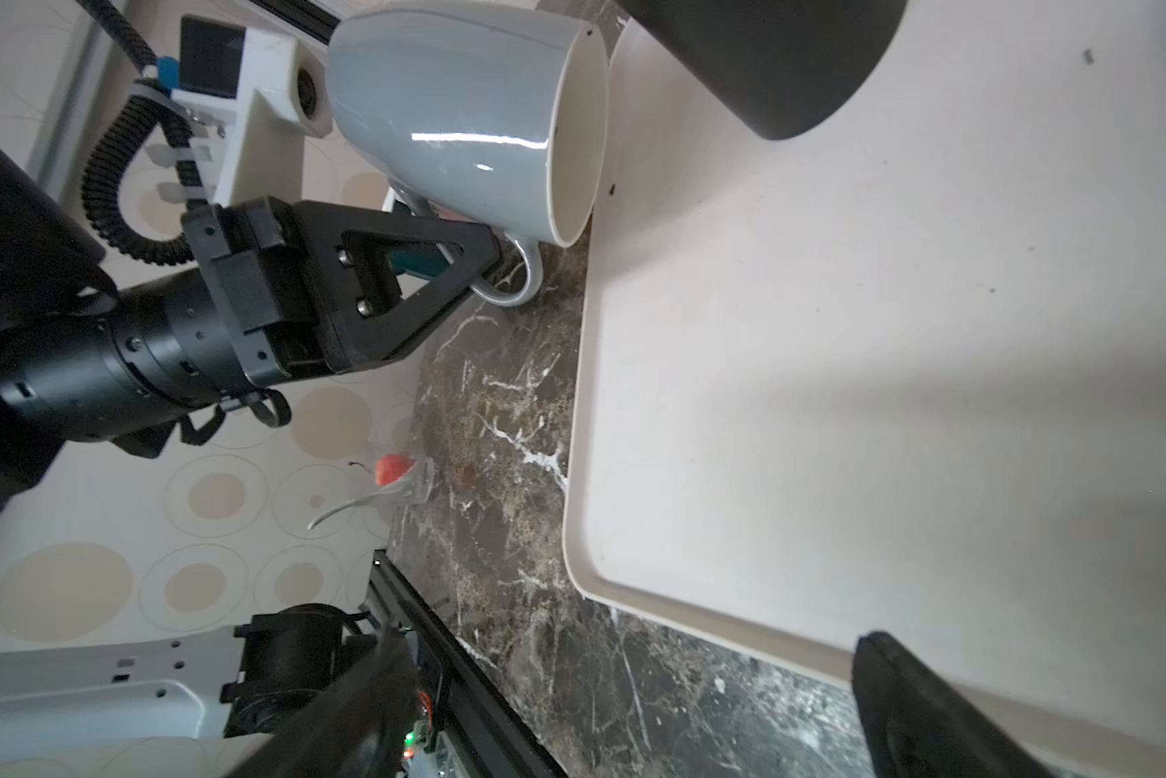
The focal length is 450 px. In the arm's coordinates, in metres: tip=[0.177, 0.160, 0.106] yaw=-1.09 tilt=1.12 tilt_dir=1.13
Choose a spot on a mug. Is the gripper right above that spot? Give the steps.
Mug: at (465, 91)
Going straight down, the gripper lands at: (857, 623)
Gap right in the picture ≈ -0.055 m
Gap up in the picture ≈ 0.175 m
Picture right, in the arm's axes = (cos(yaw), sin(yaw)) = (cos(-1.09), sin(-1.09)) = (0.462, -0.887)
Picture up, in the arm's axes = (-sin(yaw), cos(yaw)) = (0.887, 0.462)
Move = gap right · picture right + gap up · picture up = -0.055 · (0.462, -0.887) + 0.175 · (0.887, 0.462) = (0.130, 0.130) m
Target = tip + move = (0.177, 0.160) + (0.130, 0.130) = (0.307, 0.290) m
Length of the move = √(0.130² + 0.130²) = 0.184 m
Lined up (within 0.02 m)? 0.184 ≥ 0.02, so no
